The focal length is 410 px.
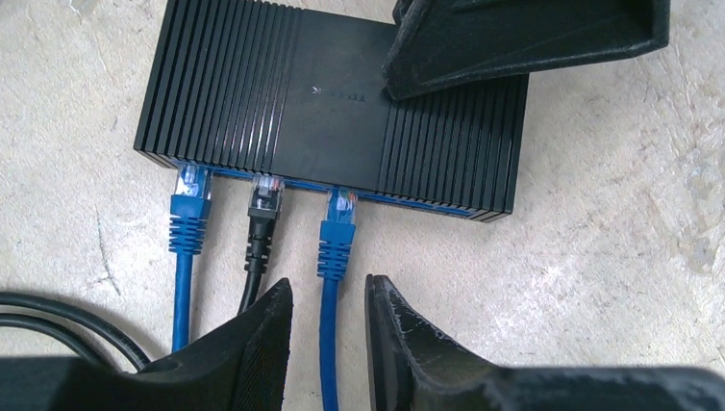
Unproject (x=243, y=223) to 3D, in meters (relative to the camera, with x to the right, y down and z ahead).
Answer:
(-0.050, 0.008, 0.172)

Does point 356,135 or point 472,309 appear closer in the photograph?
point 356,135

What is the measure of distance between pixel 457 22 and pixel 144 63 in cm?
13.5

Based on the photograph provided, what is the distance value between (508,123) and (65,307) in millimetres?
185

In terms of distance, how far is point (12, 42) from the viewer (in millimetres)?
176

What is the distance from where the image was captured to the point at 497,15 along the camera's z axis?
0.121 metres

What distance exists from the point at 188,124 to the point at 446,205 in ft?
0.316

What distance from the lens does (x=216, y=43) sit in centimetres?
15.1

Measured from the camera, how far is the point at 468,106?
0.152 meters

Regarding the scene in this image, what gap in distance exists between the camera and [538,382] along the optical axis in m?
0.032

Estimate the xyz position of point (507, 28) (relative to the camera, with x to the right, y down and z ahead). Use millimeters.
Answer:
(42, -52, 122)

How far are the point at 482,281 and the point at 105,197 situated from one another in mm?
162

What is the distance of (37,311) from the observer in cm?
16.3

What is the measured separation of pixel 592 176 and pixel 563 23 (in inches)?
3.40

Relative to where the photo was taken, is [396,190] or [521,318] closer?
[396,190]

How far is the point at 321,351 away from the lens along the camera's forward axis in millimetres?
158

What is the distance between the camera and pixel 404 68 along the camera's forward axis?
5.38 inches

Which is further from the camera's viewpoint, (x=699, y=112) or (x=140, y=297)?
(x=699, y=112)

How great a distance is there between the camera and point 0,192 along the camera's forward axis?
0.168 m

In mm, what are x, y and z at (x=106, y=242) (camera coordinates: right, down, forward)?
(-106, 15, 168)

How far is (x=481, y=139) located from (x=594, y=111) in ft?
0.236
